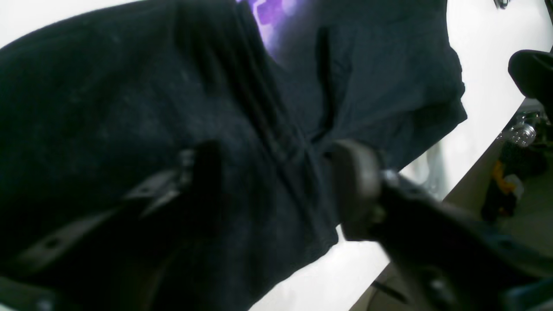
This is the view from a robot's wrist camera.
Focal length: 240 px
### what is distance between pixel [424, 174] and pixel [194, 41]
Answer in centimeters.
My estimate is 28.9 centimeters.

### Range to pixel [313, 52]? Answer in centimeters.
Pixel [313, 52] sits about 19.5 centimeters away.

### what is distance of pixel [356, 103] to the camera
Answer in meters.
It's about 0.208 meters away.

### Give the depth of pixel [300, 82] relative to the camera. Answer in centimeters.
Around 18.7 centimeters.

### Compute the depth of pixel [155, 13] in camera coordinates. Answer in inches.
Somewhere near 5.2 inches.

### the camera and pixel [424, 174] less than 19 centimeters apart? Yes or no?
No.

